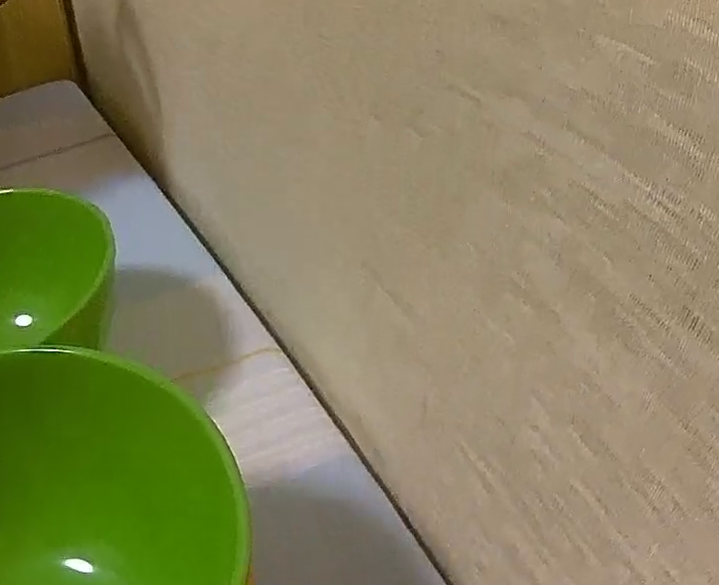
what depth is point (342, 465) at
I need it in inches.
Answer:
13.0 in.
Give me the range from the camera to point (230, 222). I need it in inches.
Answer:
16.7 in.
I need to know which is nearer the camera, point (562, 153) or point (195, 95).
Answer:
Point (562, 153).
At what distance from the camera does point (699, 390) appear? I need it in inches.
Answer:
6.1 in.
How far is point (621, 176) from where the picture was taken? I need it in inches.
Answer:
6.3 in.
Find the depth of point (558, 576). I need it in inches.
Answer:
8.7 in.
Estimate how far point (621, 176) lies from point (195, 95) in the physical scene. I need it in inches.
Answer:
12.3 in.
